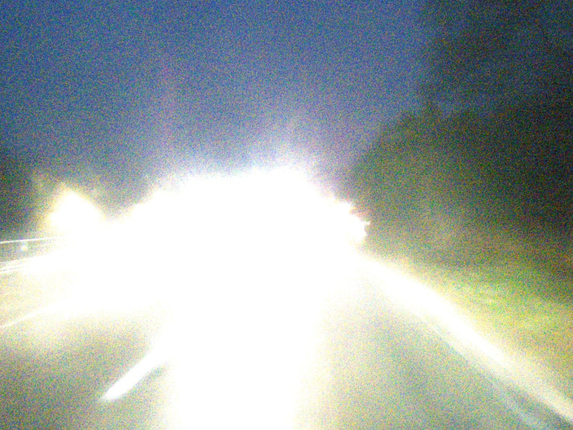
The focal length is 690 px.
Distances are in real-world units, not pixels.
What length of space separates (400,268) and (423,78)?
378 inches

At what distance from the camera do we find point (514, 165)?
23.3 meters

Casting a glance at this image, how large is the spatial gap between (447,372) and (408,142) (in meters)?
23.8

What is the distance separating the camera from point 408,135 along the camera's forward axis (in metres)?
29.7

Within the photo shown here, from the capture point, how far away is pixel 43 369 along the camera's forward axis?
717cm

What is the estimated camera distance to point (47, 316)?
11.1 m

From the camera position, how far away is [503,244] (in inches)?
899

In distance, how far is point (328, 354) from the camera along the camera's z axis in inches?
298

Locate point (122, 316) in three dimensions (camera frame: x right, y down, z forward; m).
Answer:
(-2.53, 1.49, 10.82)

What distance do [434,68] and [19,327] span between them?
15.2 m

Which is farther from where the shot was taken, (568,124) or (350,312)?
(568,124)

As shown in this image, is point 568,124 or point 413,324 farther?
point 568,124

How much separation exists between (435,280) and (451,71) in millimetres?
11655

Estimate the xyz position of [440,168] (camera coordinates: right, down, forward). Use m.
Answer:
(6.49, -1.88, 28.65)

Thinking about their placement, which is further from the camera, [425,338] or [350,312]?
[350,312]

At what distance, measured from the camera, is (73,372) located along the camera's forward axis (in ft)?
22.6

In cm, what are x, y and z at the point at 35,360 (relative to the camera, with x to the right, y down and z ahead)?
(-268, 149, 756)

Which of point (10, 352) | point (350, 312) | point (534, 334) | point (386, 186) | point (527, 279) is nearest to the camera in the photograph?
point (534, 334)

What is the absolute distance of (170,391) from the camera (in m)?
6.16

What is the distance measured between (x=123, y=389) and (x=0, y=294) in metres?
8.27

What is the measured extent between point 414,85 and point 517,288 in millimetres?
11277

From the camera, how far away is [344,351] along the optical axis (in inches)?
300

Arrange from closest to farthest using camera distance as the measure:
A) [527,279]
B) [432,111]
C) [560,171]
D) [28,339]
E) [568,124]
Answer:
[28,339], [527,279], [568,124], [560,171], [432,111]
